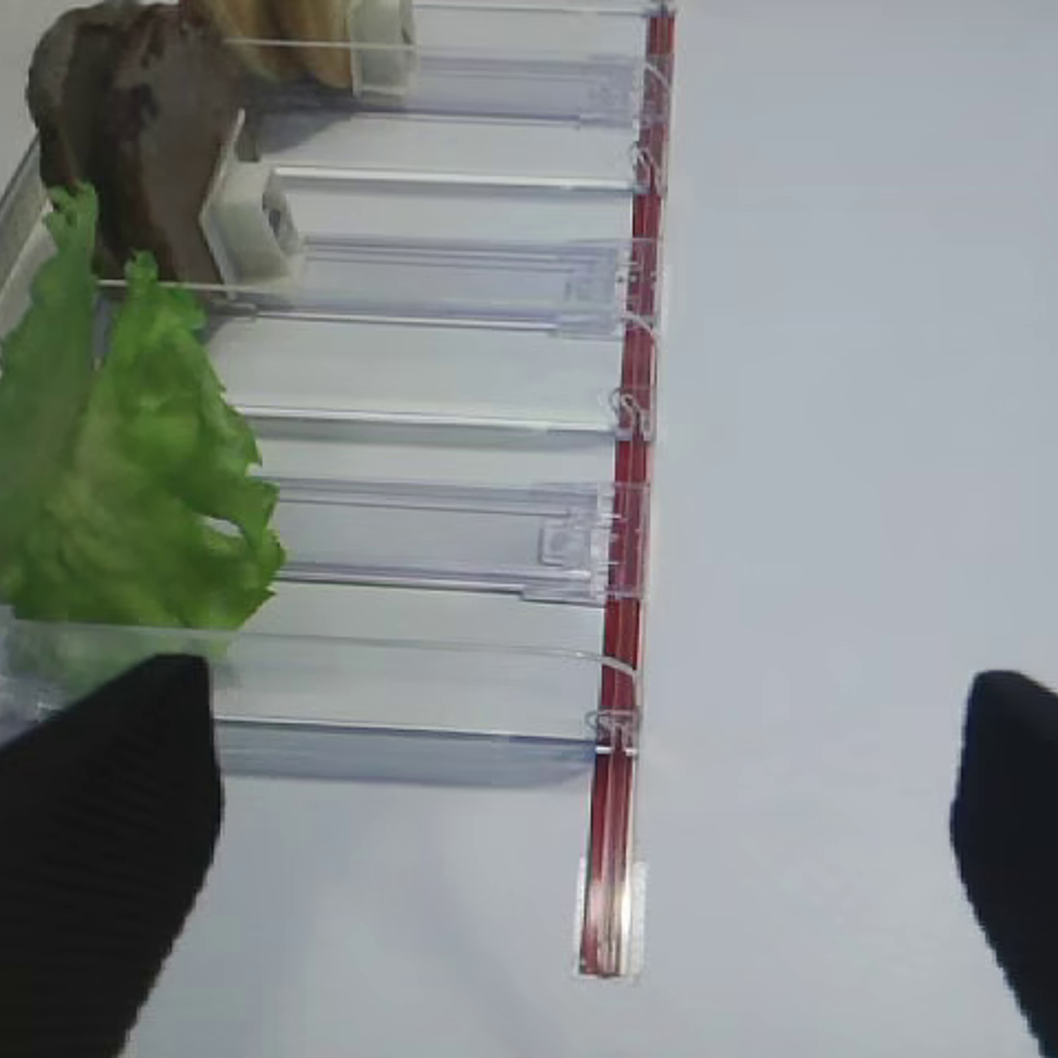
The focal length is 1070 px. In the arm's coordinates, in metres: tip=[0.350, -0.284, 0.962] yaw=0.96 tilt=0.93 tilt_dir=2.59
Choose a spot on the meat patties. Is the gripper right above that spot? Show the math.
Meat patties: pixel (137, 111)
Spot straight below the gripper: (655, 954)
Gap right in the picture ≈ -0.135 m
Gap up in the picture ≈ 0.209 m
Picture right, in the arm's axes = (cos(yaw), sin(yaw)) = (cos(0.96), sin(0.96)) = (0.574, 0.819)
Picture up, in the arm's axes = (-sin(yaw), cos(yaw)) = (-0.819, 0.574)
Move = gap right * picture right + gap up * picture up = -0.135 * (0.574, 0.819) + 0.209 * (-0.819, 0.574) = (-0.249, 0.009) m
New position = tip + move = (0.350, -0.284) + (-0.249, 0.009) = (0.101, -0.275) m
Distance to move = sqrt((-0.249)^2 + 0.009^2) = 0.249 m
Lined up (within 0.02 m)? 0.249 >= 0.02, so no
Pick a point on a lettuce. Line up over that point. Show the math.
Lettuce: pixel (100, 474)
Spot straight below the gripper: (655, 954)
Gap right in the picture ≈ -0.132 m
Gap up in the picture ≈ 0.103 m
Picture right, in the arm's axes = (cos(yaw), sin(yaw)) = (cos(0.96), sin(0.96)) = (0.574, 0.819)
Picture up, in the arm's axes = (-sin(yaw), cos(yaw)) = (-0.819, 0.574)
Move = gap right * picture right + gap up * picture up = -0.132 * (0.574, 0.819) + 0.103 * (-0.819, 0.574) = (-0.160, -0.049) m
New position = tip + move = (0.350, -0.284) + (-0.160, -0.049) = (0.190, -0.333) m
Distance to move = sqrt((-0.160)^2 + (-0.049)^2) = 0.167 m
Lined up before the move (within 0.02 m)? 0.167 >= 0.02, so no
